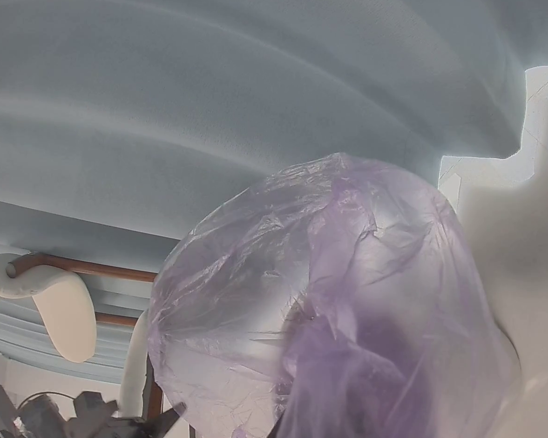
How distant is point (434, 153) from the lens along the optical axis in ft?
1.016

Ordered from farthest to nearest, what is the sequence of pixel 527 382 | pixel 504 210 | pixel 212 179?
pixel 212 179 → pixel 504 210 → pixel 527 382

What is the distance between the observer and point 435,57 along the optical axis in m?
0.167

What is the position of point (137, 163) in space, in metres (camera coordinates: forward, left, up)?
(0.344, 0.201, 0.084)

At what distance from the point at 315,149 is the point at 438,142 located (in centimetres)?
19.3

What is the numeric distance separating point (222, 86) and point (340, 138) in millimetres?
134

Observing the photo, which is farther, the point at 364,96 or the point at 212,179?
the point at 212,179

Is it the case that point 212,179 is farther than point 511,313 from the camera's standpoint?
Yes

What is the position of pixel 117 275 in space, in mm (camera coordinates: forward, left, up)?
(463, 330, -104)

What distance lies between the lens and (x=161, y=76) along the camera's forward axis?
21.2cm

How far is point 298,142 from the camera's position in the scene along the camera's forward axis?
0.817 ft

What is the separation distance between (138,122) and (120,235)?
309 mm

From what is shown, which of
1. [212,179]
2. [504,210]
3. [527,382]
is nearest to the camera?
[527,382]

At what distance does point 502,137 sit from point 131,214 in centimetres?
50.6

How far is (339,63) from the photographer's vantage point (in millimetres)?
234

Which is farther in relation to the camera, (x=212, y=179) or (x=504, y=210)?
(x=212, y=179)

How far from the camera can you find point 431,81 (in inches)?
7.74

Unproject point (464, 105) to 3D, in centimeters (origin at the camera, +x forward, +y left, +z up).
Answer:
(19.9, -19.3, 13.3)

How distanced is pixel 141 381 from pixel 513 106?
2.149 feet

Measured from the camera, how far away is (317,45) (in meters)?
0.222

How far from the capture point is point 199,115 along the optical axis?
0.221 metres

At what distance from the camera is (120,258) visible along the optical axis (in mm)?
451

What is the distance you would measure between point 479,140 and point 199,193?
1.291 ft
